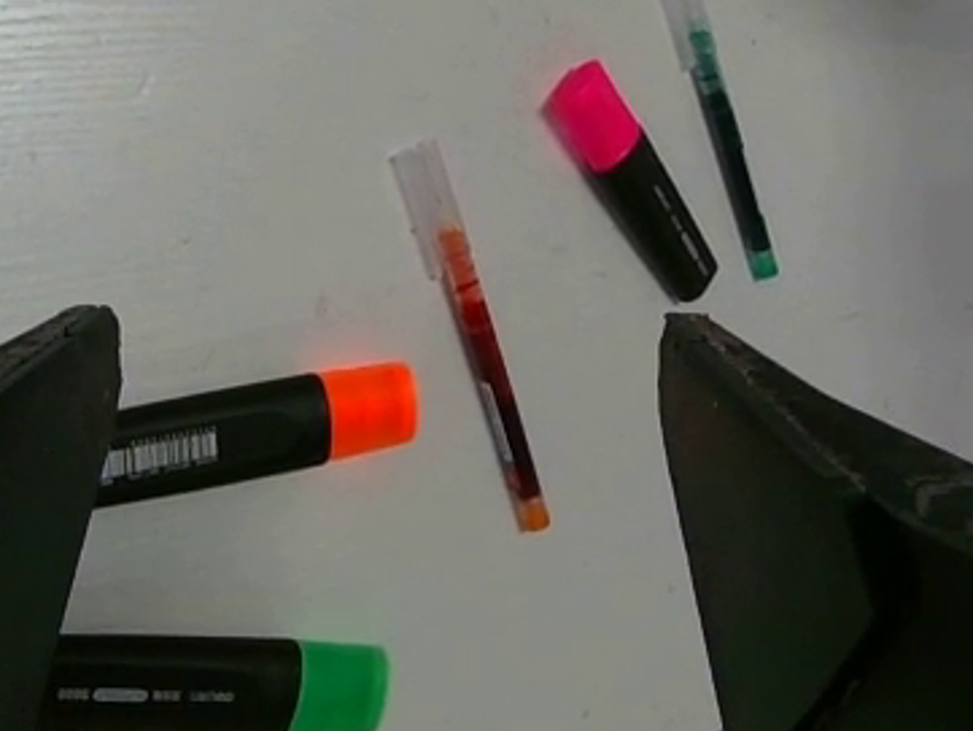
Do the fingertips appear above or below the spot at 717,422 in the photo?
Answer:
The fingertips appear above the spot at 717,422 in the photo.
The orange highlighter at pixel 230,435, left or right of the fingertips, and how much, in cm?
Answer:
4.8cm to the left, more or less.
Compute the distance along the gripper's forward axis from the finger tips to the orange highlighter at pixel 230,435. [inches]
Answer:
Something like 2.2in.
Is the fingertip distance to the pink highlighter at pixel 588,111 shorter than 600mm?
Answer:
Yes
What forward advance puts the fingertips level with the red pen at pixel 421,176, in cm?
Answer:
I'd say 14.8cm.
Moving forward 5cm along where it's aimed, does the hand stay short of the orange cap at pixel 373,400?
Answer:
Yes
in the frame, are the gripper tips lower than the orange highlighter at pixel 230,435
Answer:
No.
